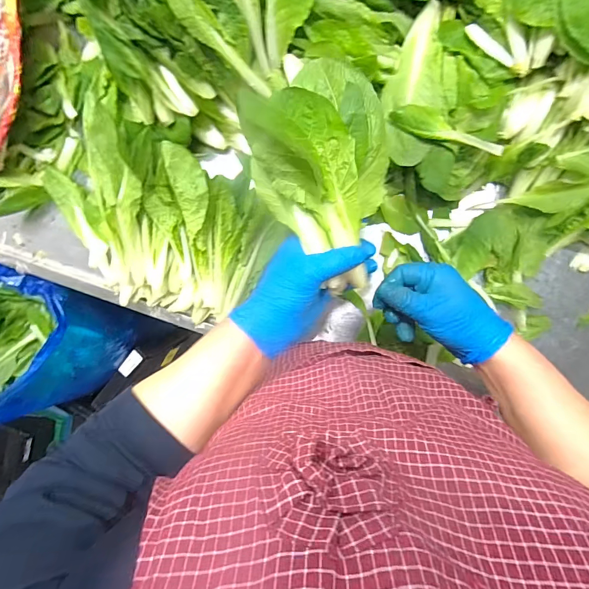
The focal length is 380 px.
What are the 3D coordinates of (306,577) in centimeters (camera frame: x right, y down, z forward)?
(0.5, 11.2, 14.9)

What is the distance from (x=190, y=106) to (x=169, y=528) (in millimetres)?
483

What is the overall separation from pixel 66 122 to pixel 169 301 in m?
0.335

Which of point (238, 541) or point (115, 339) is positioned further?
point (115, 339)

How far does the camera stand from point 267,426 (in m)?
0.251

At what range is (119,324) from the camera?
0.806 meters

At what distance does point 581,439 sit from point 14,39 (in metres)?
0.827

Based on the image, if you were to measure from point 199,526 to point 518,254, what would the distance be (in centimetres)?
50.0

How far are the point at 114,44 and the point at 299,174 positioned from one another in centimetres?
31.9

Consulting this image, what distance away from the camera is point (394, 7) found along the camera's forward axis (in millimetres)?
432

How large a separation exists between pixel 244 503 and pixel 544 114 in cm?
49.3

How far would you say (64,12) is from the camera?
598mm

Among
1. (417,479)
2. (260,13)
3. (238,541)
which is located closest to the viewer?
(238,541)

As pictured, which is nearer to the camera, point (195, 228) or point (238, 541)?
point (238, 541)

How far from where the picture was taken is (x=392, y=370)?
344 millimetres

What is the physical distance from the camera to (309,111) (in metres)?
0.317

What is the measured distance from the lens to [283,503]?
17.8 cm

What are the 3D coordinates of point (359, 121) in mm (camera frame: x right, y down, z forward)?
(55, -145, 316)

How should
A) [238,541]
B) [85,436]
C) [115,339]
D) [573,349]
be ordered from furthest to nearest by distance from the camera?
[115,339] > [573,349] > [85,436] > [238,541]

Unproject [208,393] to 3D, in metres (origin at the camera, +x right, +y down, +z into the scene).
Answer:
(-0.074, 0.086, 0.325)

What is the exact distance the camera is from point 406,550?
0.508ft

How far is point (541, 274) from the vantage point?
0.534m

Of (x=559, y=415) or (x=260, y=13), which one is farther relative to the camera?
(x=260, y=13)
